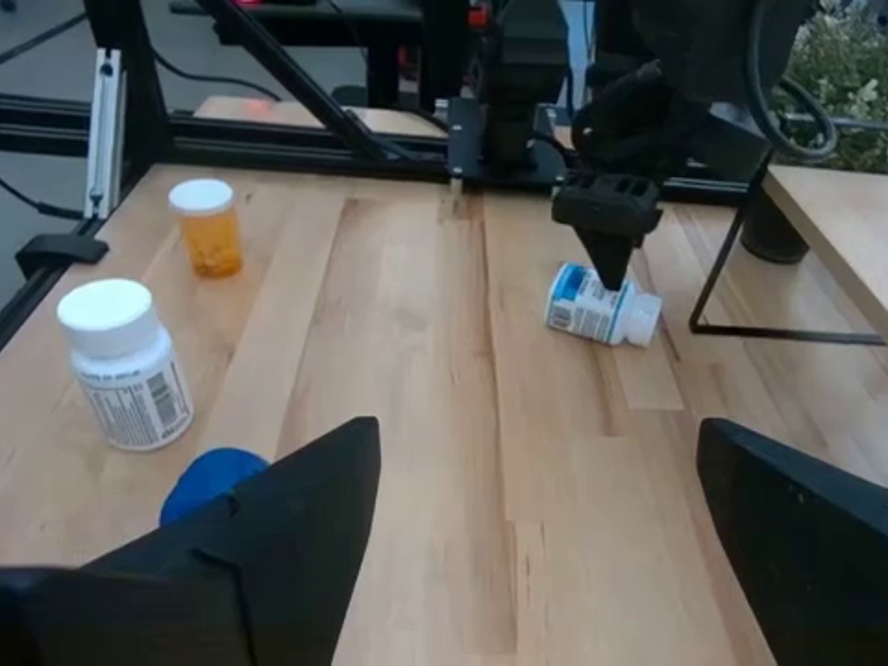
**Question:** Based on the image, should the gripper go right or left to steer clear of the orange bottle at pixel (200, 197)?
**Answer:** right

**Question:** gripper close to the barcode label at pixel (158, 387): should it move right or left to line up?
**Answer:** left

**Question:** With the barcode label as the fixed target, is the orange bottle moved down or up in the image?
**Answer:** down

